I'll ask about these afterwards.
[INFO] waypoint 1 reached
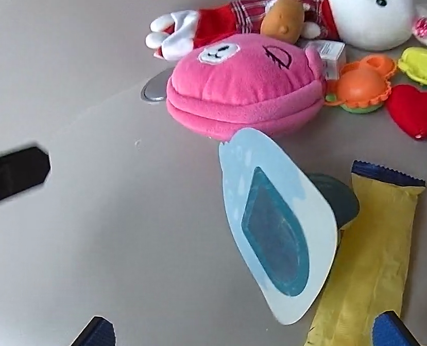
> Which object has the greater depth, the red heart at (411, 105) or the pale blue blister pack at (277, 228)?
The red heart
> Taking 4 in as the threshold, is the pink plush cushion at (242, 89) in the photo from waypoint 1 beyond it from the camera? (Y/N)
Y
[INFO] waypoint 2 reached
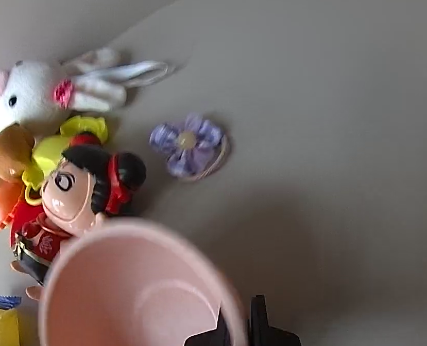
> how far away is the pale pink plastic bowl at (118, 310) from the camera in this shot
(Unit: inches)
Around 5.1 in
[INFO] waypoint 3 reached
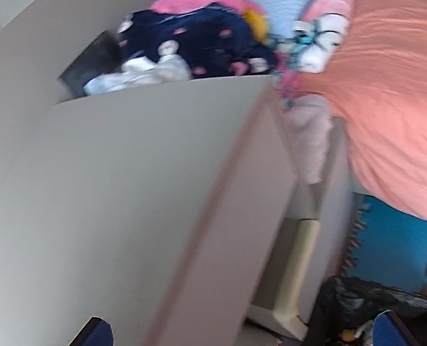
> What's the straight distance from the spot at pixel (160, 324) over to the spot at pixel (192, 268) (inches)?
Around 2.2 in
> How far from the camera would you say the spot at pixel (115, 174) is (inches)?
Around 14.0 in
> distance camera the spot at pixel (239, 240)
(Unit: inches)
Around 12.9 in
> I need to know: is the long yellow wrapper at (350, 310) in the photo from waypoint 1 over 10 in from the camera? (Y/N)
N
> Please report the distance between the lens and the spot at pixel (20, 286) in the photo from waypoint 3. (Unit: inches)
Around 12.8 in
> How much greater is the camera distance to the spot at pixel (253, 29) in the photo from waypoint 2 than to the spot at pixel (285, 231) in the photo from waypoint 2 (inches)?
Around 4.4 in
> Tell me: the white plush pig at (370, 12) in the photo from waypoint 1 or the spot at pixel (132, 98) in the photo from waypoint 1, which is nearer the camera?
The white plush pig at (370, 12) in the photo from waypoint 1
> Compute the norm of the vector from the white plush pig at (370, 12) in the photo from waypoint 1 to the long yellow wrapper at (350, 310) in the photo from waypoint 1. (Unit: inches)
Around 9.9 in
